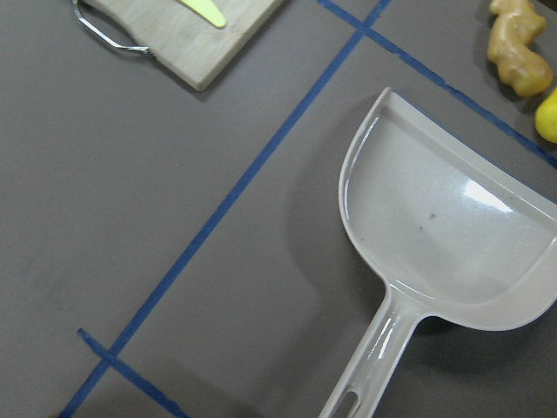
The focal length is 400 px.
**How far off is the spot at pixel (8, 211) from whoever took this picture? No need to be exact.**
38 centimeters.

**Can you estimate how far the spot at pixel (63, 213) is from the spot at pixel (265, 77)? No need to be exact.**
24 centimeters.

**Is it more than 90 centimeters from the camera to the spot at pixel (63, 213)?**
No.

